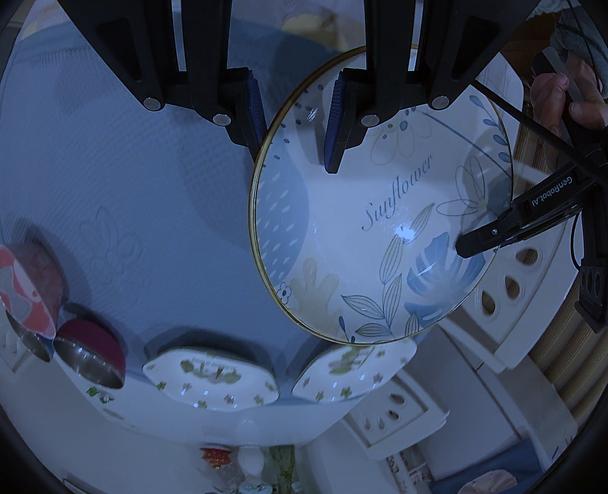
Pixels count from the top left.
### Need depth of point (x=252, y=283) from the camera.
Roughly 21.9 cm

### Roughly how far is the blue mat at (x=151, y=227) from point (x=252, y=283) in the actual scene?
Roughly 11.0 cm

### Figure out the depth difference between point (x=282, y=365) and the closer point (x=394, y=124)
Roughly 15.4 cm

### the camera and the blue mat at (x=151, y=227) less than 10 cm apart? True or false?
False

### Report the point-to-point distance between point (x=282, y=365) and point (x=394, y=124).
Roughly 31.4 cm

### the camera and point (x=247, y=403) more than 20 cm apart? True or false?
True

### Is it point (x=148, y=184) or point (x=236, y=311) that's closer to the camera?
Point (x=148, y=184)

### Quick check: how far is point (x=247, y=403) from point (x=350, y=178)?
Roughly 36.5 cm

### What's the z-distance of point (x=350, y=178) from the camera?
Roughly 13.4 cm

